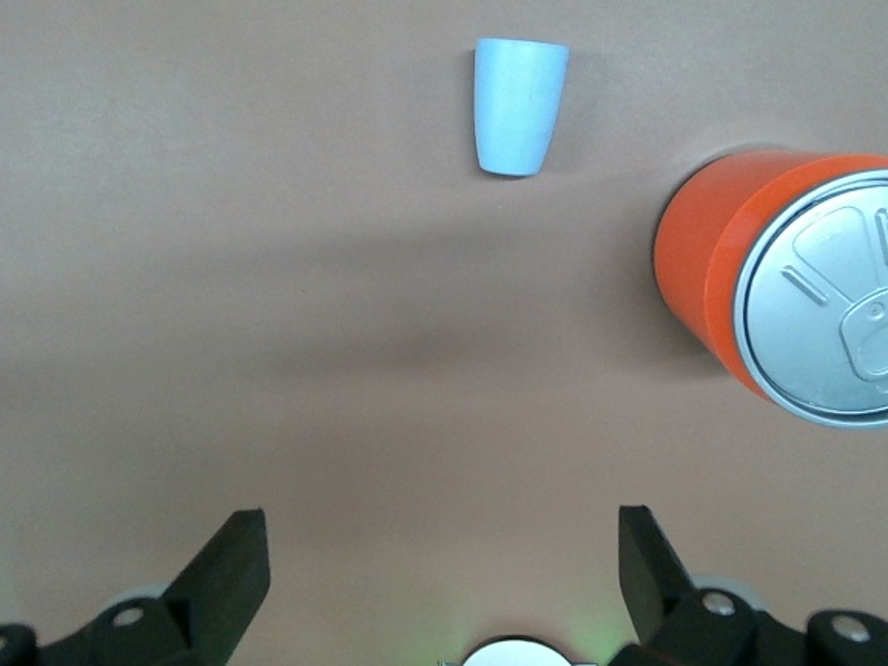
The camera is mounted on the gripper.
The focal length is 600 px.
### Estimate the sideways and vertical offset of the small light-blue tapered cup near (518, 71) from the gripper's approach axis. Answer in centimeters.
right 4.2; up 20.4

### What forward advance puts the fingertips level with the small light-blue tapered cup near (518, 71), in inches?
13.4

